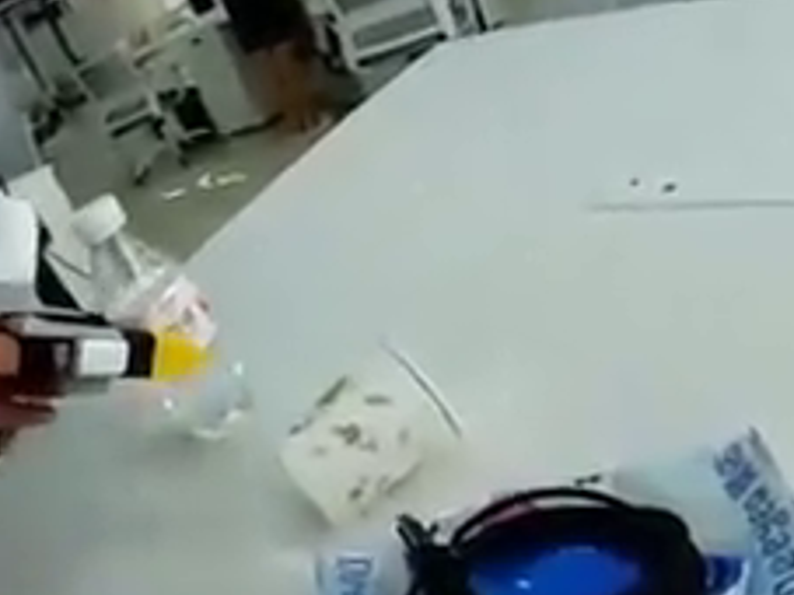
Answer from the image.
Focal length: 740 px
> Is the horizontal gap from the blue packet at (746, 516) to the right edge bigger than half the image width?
no
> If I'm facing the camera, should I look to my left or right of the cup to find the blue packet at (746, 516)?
left
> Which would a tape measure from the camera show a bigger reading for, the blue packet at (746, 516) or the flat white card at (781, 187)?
the flat white card
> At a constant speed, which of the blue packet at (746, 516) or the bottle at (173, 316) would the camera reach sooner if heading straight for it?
the blue packet
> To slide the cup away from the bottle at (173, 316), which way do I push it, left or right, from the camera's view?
right
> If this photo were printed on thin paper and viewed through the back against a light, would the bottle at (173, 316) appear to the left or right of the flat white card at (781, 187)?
right
